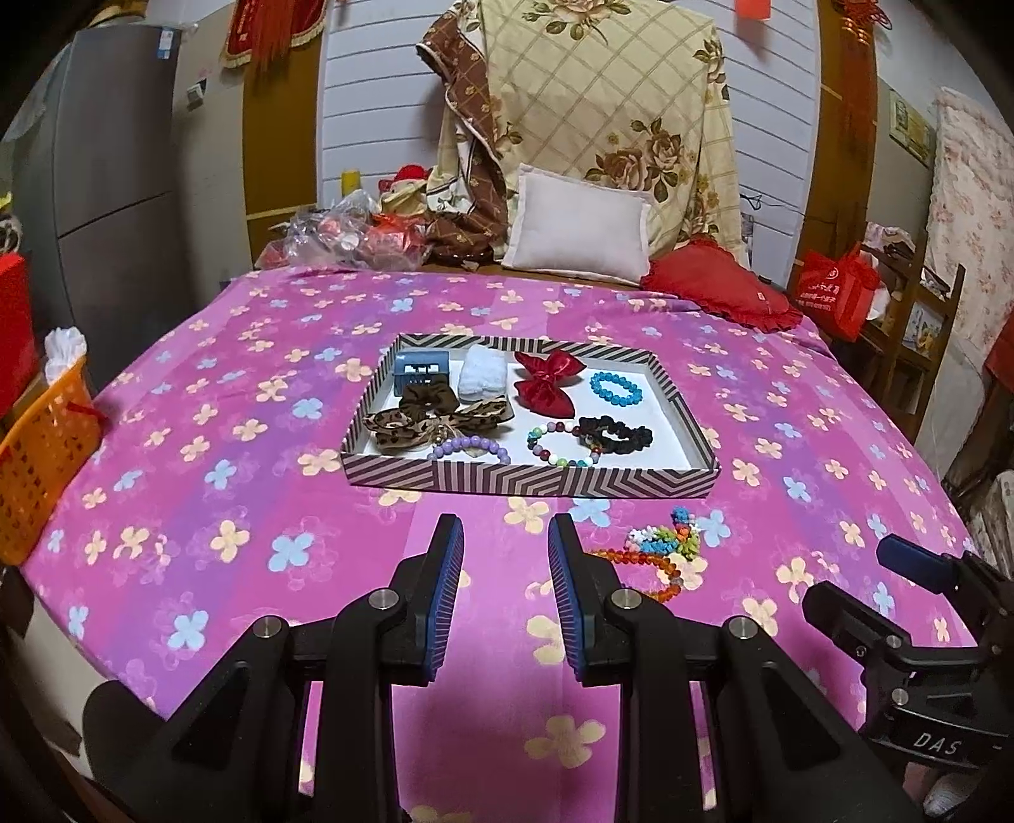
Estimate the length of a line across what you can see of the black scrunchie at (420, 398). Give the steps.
Physical span ≈ 5.9 cm
Opposite edges: (399, 403), (458, 400)
Apparent span = √((458 − 399)² + (403 − 400)²) = 59 px
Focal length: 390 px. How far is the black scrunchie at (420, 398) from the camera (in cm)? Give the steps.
Depth = focal length × physical span ÷ apparent span = 390 × 5.9 ÷ 59 = 39.0 cm
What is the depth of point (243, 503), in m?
0.28
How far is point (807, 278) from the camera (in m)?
1.08
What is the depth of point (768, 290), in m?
0.77
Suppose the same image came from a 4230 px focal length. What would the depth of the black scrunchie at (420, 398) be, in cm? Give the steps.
Depth = focal length × physical span ÷ apparent span = 4230 × 5.9 ÷ 59 = 423.0 cm
